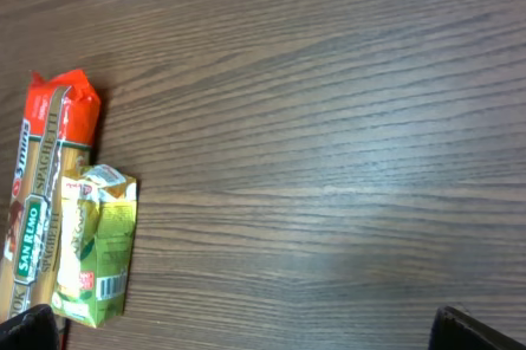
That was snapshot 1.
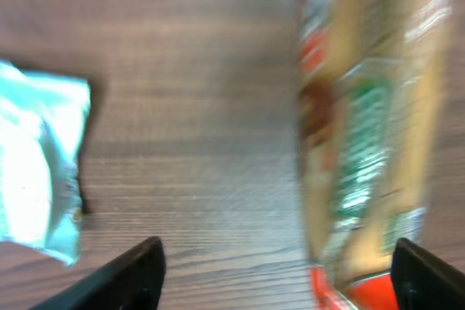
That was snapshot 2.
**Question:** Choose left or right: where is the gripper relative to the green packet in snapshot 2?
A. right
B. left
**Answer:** A

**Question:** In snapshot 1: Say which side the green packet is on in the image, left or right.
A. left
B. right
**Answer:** A

